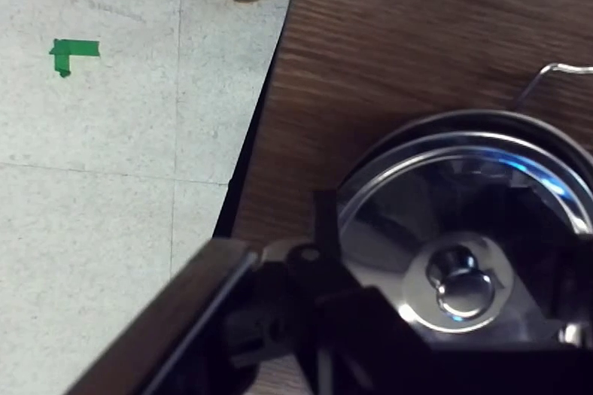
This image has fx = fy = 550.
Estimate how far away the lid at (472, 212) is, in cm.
16.3
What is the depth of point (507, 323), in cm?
16.9
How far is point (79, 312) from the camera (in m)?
1.024
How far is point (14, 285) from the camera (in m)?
1.011
